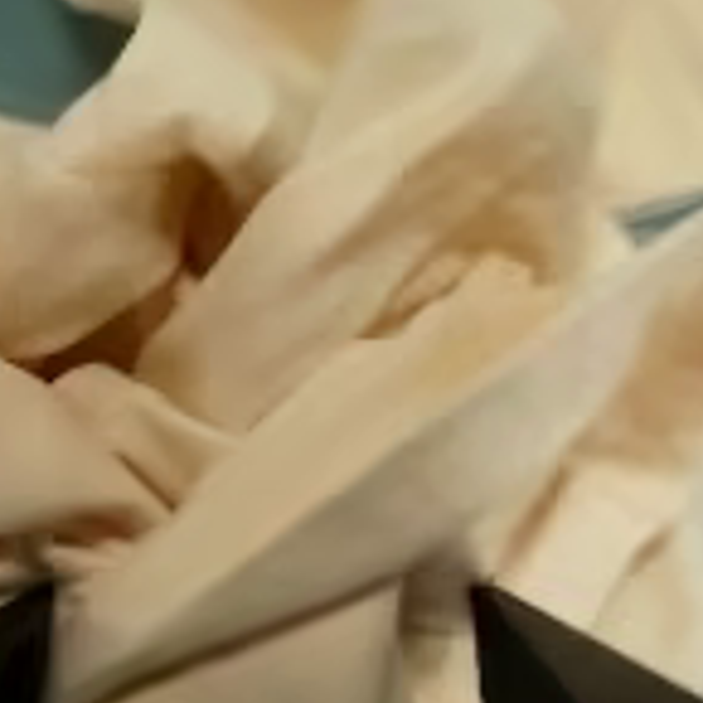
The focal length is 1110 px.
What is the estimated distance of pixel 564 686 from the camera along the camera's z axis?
15.5cm

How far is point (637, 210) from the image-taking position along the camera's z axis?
22.6 centimetres

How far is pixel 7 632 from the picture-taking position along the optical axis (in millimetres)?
164

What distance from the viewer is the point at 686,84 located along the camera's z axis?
227 millimetres
